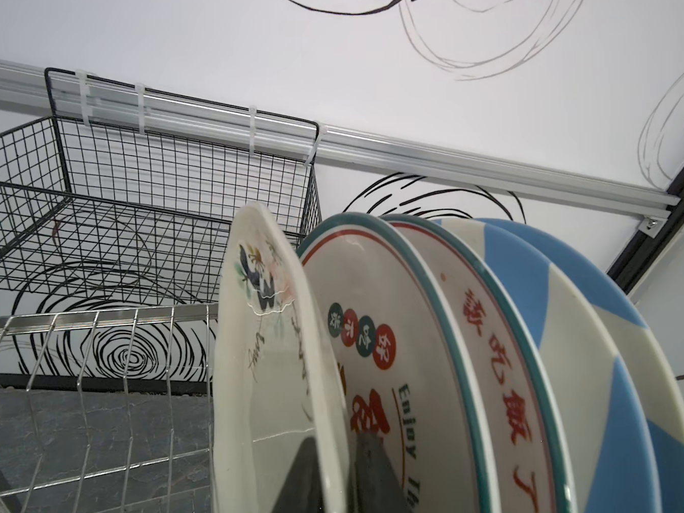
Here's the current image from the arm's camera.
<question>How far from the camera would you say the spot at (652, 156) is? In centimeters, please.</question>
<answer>46.8</answer>
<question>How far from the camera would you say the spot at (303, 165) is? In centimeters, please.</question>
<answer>39.5</answer>
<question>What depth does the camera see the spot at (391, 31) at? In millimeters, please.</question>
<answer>357</answer>
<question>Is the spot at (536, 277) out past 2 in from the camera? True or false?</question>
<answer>True</answer>
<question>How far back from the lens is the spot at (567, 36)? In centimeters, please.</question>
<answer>37.8</answer>
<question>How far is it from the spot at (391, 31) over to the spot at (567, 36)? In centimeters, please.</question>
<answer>20.0</answer>
